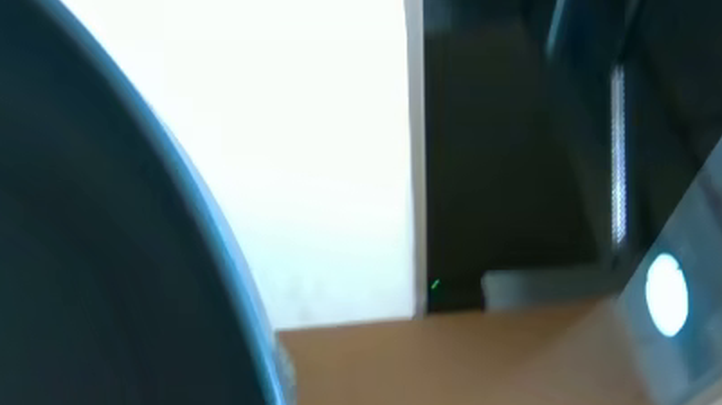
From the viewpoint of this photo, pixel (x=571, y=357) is 1.27m away.
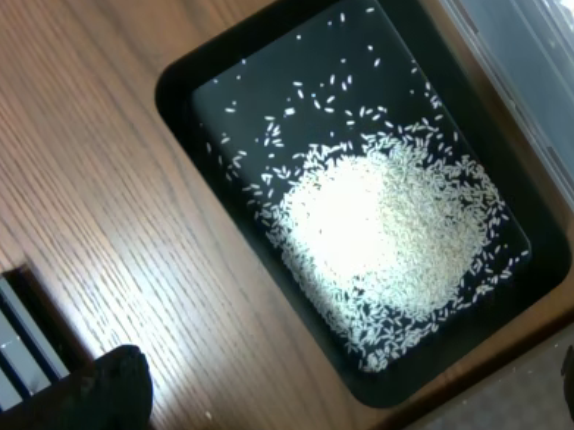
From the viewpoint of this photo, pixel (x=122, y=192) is 0.35m away.
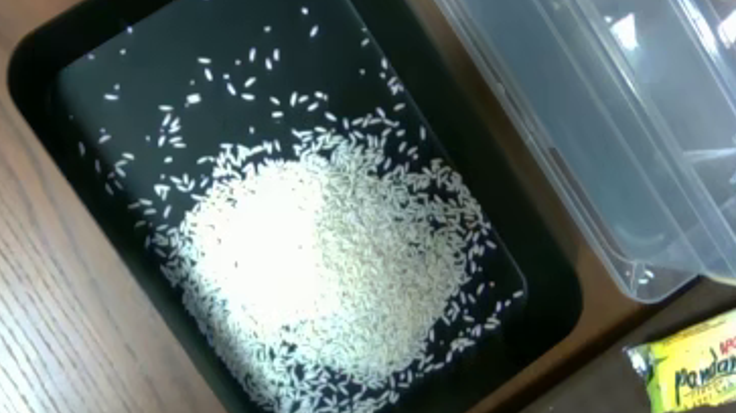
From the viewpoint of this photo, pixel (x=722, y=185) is 0.42m away.
